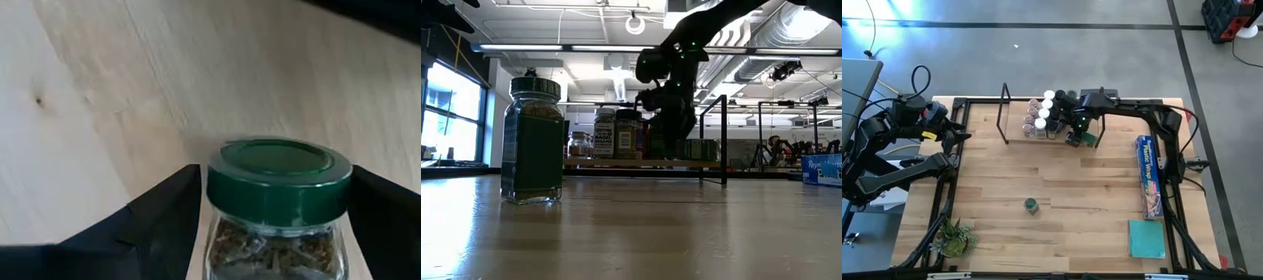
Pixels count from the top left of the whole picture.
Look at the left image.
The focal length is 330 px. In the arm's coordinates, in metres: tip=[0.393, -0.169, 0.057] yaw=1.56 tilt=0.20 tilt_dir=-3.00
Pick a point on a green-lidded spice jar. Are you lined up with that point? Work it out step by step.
Green-lidded spice jar: pixel (278, 182)
Going straight down, the gripper lands at: (273, 176)
Offset right in the picture ≈ 0.000 m
Offset up in the picture ≈ 0.006 m
Picture right, in the arm's axes = (cos(yaw), sin(yaw)) = (cos(1.56), sin(1.56)) = (0.011, 1.000)
Picture up, in the arm's axes = (-sin(yaw), cos(yaw)) = (-1.000, 0.011)
Move = offset right * picture right + offset up * picture up = 0.000 * (0.011, 1.000) + 0.006 * (-1.000, 0.011) = (-0.006, 0.000) m
New position = tip + move = (0.393, -0.169) + (-0.006, 0.000) = (0.387, -0.169) m
Length of the move = sqrt((-0.006)^2 + 0.000^2) = 0.006 m
Lined up (within 0.02 m)? 0.006 < 0.02, so yes
